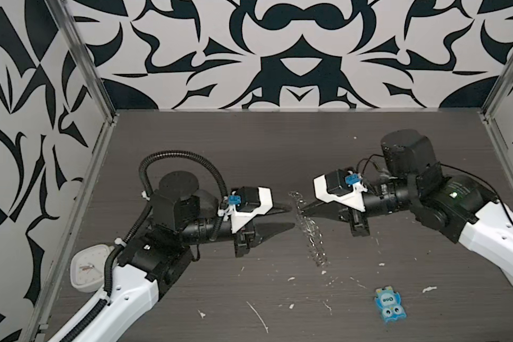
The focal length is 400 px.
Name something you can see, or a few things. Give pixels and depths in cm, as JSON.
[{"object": "blue owl keychain", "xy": [389, 302], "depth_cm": 85.0}]
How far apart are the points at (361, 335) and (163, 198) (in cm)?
52.7
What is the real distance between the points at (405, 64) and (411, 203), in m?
0.700
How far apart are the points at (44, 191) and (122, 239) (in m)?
0.491
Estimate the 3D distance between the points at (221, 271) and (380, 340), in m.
0.370
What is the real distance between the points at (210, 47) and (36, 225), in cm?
61.2
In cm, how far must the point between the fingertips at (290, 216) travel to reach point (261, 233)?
7.3
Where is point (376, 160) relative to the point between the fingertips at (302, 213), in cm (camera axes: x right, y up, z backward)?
11.0, 8.9, 5.2
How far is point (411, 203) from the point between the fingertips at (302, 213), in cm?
18.4
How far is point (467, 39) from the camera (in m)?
1.088
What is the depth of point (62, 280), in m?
0.919
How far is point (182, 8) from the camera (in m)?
1.010
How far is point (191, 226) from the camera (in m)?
0.618
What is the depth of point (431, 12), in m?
1.027
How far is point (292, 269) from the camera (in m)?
0.915
